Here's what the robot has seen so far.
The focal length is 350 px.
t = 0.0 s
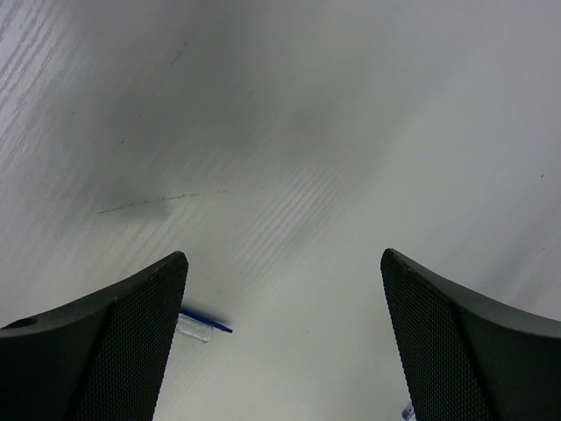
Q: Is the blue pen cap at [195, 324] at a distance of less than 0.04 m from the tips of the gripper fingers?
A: no
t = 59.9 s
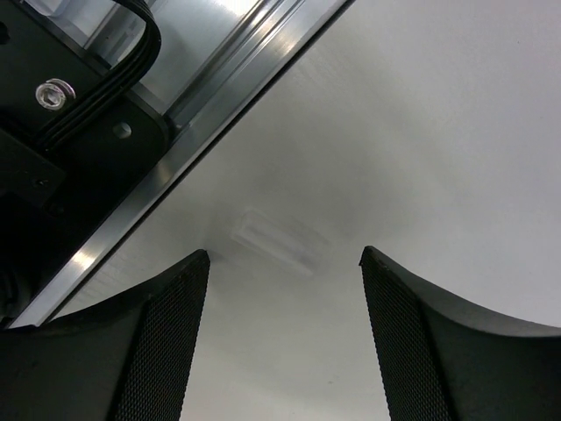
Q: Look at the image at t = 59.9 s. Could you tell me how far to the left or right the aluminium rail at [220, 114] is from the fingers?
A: Close to 0.022 m to the left.
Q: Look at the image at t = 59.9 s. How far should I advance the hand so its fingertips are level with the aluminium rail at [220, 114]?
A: Roughly 0.025 m.
